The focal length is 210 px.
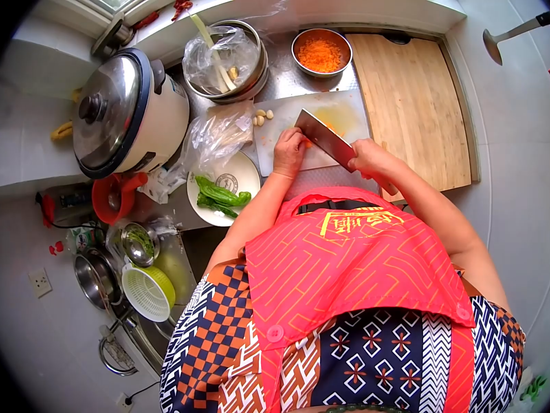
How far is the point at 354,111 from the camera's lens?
1.577 feet

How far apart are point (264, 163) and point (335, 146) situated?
0.622ft

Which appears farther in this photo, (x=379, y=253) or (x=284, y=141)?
(x=284, y=141)

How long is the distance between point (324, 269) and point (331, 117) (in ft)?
1.40

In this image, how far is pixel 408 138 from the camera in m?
0.47

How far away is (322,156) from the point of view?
1.655ft

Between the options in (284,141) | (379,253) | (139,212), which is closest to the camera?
(379,253)

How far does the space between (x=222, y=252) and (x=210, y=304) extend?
0.15 metres

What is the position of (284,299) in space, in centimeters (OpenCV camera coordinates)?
(0.8, 8.4, 17.8)

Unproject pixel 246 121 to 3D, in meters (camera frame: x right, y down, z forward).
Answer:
(-0.071, -0.204, 0.481)

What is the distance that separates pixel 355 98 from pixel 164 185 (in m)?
0.58

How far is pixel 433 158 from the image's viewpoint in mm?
467

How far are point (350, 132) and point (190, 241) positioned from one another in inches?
34.98

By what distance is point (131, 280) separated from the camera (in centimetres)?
62.3

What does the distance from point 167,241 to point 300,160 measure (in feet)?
1.59

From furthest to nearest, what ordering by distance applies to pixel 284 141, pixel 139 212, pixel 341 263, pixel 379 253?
1. pixel 139 212
2. pixel 284 141
3. pixel 341 263
4. pixel 379 253

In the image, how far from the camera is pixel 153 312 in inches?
24.56

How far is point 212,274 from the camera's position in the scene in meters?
0.22

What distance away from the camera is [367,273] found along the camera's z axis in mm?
143

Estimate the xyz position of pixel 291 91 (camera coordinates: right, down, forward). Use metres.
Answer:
(0.039, -0.301, 0.496)

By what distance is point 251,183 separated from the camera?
526mm

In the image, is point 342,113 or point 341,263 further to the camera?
point 342,113

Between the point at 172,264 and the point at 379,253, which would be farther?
the point at 172,264
